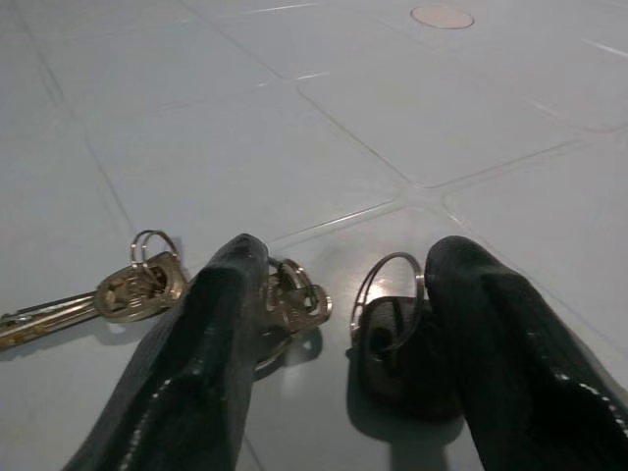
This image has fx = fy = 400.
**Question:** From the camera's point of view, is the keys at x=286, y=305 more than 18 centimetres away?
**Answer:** no

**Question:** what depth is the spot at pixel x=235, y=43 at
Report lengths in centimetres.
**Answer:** Roughly 25.0 centimetres from the viewpoint.

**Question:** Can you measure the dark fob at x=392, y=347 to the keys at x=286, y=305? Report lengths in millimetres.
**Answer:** I get 31 millimetres.

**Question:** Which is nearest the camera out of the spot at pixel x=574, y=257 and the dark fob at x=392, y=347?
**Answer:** It's the dark fob at x=392, y=347.

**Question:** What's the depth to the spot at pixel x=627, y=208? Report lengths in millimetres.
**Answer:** I'd say 154 millimetres.

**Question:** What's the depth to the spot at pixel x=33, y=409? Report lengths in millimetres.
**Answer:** The spot at pixel x=33, y=409 sits about 98 millimetres away.

